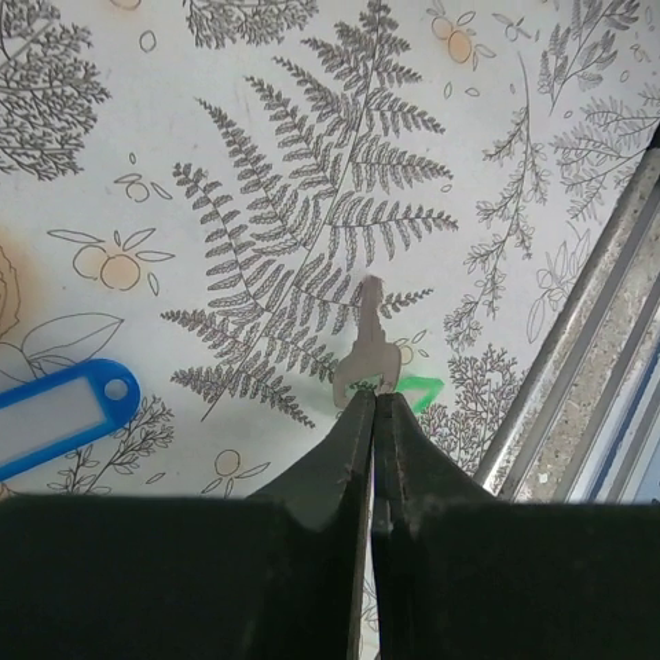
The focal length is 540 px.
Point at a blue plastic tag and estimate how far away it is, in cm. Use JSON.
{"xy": [37, 417], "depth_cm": 14.4}
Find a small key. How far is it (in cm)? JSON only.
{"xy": [365, 362], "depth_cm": 18.9}
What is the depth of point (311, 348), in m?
0.183
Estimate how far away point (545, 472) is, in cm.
23.7
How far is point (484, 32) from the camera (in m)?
0.218
